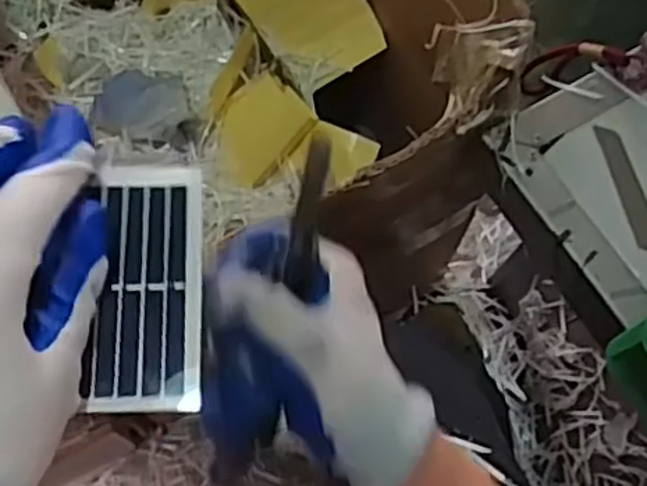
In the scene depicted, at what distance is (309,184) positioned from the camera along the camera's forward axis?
1.073 feet

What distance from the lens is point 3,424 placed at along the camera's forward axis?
23.7 cm

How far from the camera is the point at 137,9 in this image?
894 millimetres

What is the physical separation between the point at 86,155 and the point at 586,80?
1.514 ft

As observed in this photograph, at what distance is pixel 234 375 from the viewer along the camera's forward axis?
35.3 centimetres

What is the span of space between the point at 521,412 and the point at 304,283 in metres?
0.785

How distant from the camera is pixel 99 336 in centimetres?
28.9

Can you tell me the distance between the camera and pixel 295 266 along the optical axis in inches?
13.38

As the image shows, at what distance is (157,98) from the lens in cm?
81.3

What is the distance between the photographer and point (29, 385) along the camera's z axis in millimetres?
247

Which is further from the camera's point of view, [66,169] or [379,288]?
[379,288]

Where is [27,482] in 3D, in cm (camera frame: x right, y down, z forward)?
(-9.0, 7.2, 24.8)

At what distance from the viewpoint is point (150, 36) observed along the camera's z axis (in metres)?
0.887

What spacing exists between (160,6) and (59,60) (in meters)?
0.134

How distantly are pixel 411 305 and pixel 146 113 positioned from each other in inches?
15.10

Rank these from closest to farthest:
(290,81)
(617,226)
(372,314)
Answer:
(372,314) < (617,226) < (290,81)

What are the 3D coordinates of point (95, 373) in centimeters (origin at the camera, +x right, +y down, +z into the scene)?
(-8.0, 4.5, 28.4)

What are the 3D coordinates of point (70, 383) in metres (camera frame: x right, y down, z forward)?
(-0.083, 0.046, 0.267)

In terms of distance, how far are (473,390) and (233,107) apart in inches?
16.89

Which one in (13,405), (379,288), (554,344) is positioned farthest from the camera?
(554,344)

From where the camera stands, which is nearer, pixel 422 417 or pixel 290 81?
pixel 422 417

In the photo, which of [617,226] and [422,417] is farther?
[617,226]

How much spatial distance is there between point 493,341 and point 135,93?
19.63 inches
